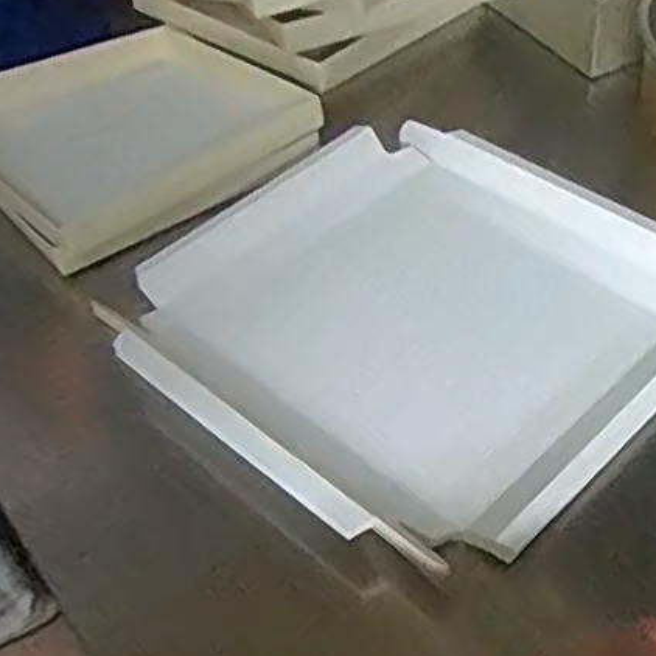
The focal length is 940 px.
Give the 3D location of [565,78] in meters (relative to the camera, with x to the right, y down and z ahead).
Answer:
(0.221, -0.230, 0.857)

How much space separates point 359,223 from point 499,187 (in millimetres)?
108

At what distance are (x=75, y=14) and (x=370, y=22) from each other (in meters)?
0.37

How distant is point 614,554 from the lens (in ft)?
2.15

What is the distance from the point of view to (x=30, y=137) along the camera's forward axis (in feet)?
2.92

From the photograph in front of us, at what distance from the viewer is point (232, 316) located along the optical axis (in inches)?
26.04

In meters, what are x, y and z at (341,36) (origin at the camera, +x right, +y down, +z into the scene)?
(0.016, -0.237, 0.794)

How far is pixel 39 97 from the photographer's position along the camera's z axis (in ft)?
2.81

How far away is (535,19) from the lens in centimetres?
83.9

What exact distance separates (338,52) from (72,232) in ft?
0.92

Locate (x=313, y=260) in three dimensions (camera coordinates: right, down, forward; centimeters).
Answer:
(-0.7, -4.7, 68.0)

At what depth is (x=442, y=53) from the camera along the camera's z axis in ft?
2.95

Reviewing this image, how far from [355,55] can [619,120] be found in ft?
0.78

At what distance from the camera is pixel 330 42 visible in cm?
79.8

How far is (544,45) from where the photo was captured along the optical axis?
2.798 ft

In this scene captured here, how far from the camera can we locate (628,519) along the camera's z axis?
2.257ft

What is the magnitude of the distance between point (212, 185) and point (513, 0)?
1.113ft

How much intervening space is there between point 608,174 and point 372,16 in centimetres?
25.3
